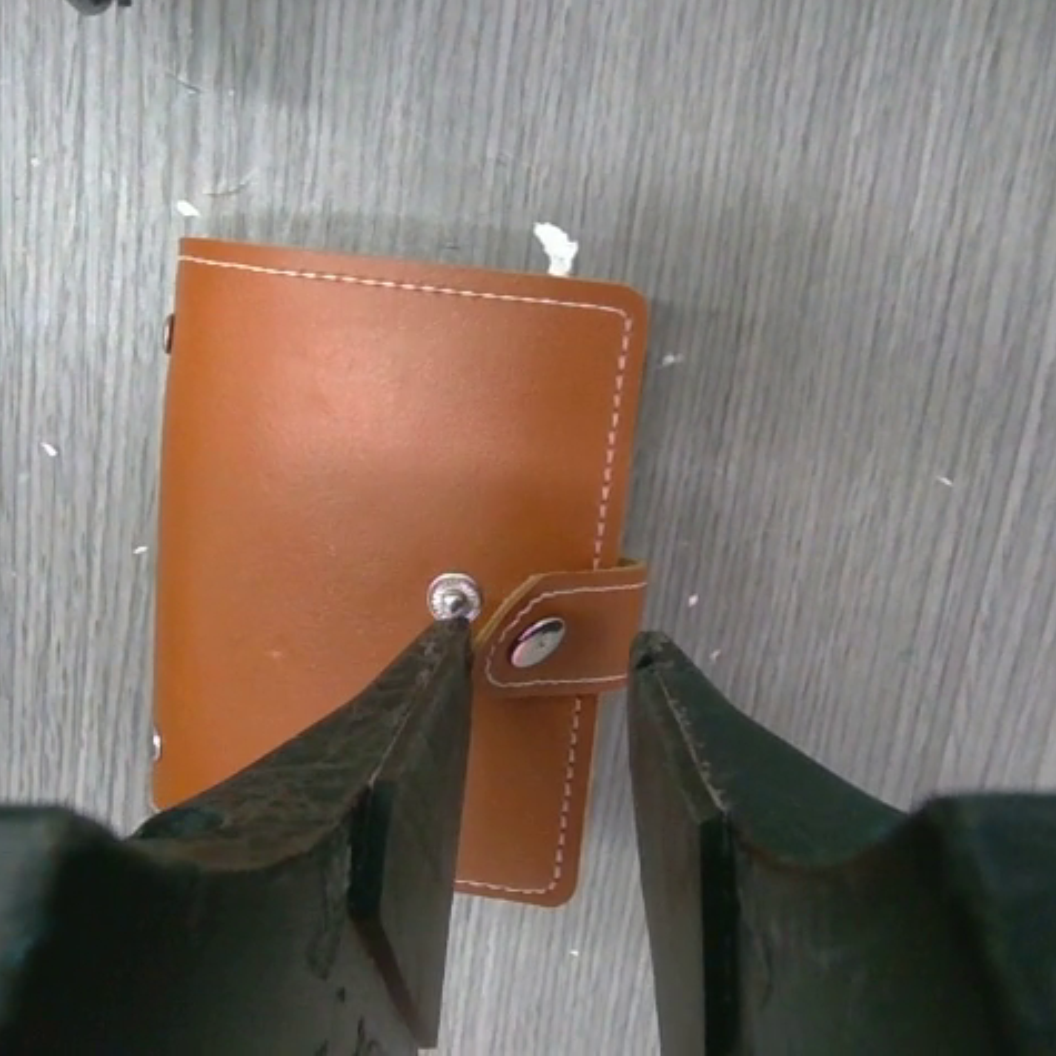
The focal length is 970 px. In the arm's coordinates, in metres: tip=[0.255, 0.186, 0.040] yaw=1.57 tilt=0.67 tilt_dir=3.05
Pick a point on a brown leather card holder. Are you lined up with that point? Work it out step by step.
Brown leather card holder: pixel (401, 399)
Where the gripper would land if lowered vertically: (544, 646)
Offset right in the picture: about -0.022 m
Offset up in the picture: about 0.038 m
Picture right, in the arm's axes = (cos(yaw), sin(yaw)) = (cos(1.57), sin(1.57)) = (0.001, 1.000)
Picture up, in the arm's axes = (-sin(yaw), cos(yaw)) = (-1.000, 0.001)
Move = offset right * picture right + offset up * picture up = -0.022 * (0.001, 1.000) + 0.038 * (-1.000, 0.001) = (-0.038, -0.022) m
New position = tip + move = (0.255, 0.186) + (-0.038, -0.022) = (0.217, 0.164) m
Distance to move = sqrt((-0.038)^2 + (-0.022)^2) = 0.044 m
Lined up (within 0.02 m)? 0.044 >= 0.02, so no
